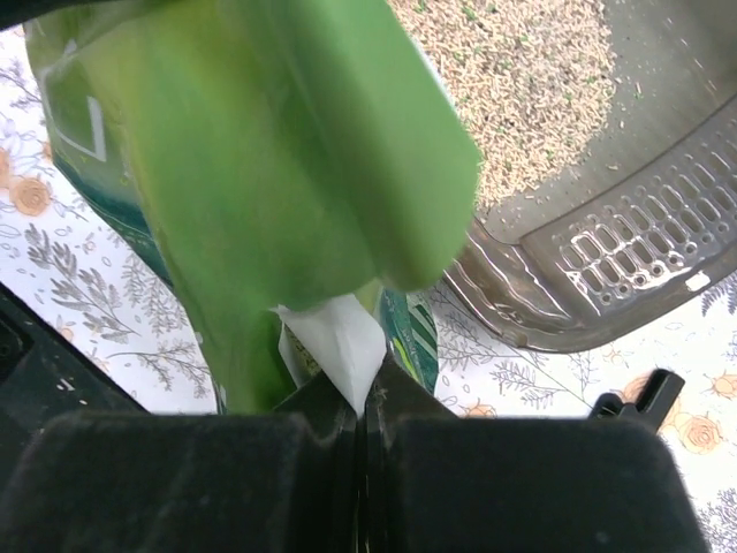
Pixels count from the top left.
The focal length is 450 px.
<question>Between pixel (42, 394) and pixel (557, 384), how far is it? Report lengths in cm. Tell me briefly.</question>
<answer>About 37.0 centimeters apart.</answer>
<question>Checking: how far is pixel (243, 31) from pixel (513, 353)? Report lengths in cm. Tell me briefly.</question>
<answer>Approximately 28.4 centimeters.</answer>
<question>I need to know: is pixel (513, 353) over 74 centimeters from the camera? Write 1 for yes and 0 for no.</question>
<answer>0</answer>
